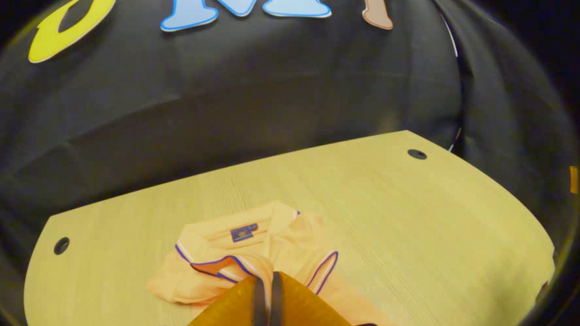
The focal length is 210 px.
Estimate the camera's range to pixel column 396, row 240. 24.0 centimetres
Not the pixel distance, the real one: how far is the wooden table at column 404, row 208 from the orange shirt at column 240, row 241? 26.0 centimetres
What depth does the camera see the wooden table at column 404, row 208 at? 29.8 centimetres
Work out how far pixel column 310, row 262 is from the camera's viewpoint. 18.7 centimetres
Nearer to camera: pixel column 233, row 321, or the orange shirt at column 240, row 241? pixel column 233, row 321
